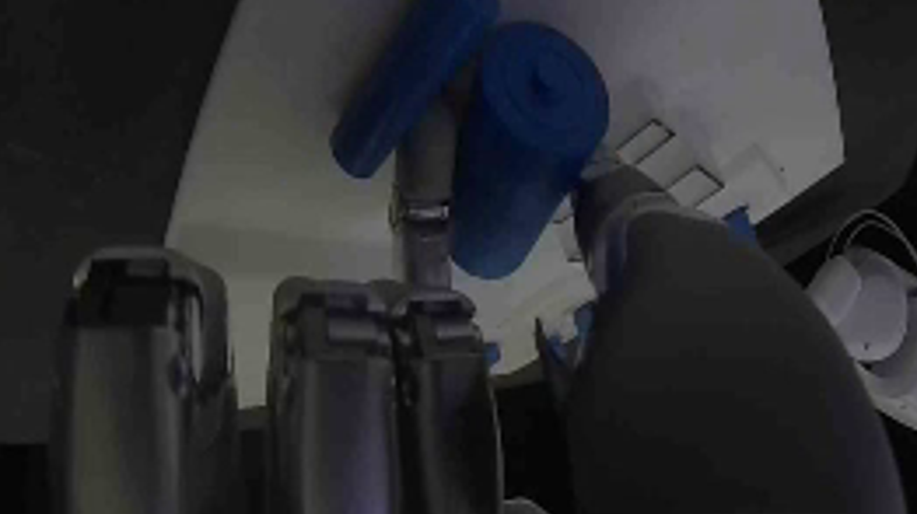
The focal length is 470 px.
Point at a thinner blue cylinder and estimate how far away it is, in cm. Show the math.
Position in the image: (411, 71)
Endpoints: (382, 48), (442, 90)
Span in pixels = √((442 - 382)² + (90 - 48)²) = 73 px
Actual span ≈ 1.5 cm
Distance from the camera = focal length · actual span / span in pixels = 470 · 1.5 / 73 = 9.7 cm
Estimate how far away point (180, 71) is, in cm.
9.2
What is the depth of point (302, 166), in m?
0.128
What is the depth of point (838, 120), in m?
0.238
